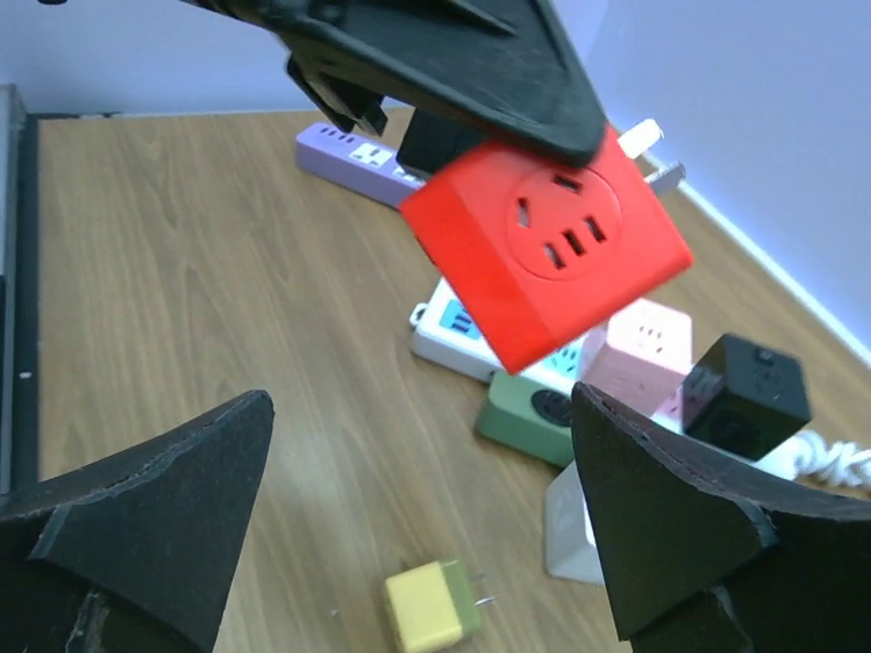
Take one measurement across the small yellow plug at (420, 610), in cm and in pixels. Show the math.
True size ≈ 4.5 cm
Opposite edges: (391, 619), (472, 595)
Size in pixels = √((472 − 391)² + (619 − 595)²) = 84 px
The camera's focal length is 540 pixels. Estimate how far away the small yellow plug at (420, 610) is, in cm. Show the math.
Depth = focal length × true size / size in pixels = 540 × 4.5 / 84 = 28.9 cm
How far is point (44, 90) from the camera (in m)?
0.563
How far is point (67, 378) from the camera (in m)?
0.363
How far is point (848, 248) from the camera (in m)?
0.553
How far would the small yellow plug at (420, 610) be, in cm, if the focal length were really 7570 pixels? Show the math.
Depth = focal length × true size / size in pixels = 7570 × 4.5 / 84 = 405.5 cm
